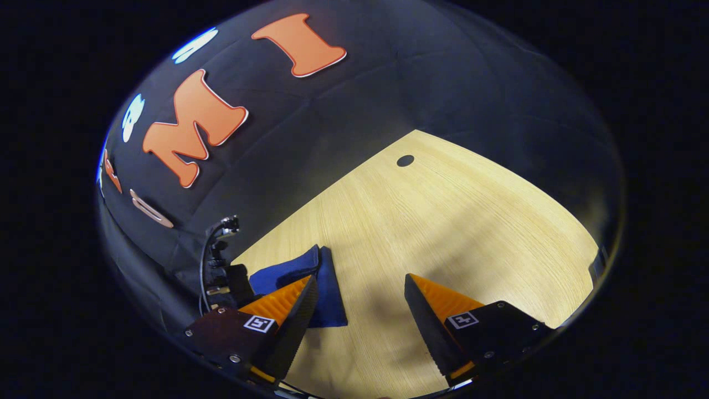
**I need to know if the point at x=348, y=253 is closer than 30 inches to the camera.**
yep

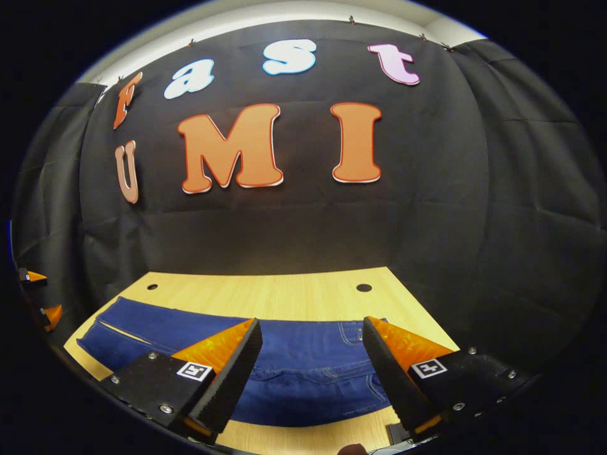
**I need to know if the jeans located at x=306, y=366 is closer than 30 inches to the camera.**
yep

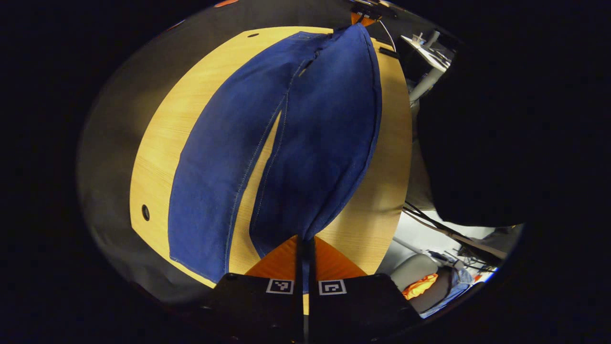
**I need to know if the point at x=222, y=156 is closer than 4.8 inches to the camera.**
nope

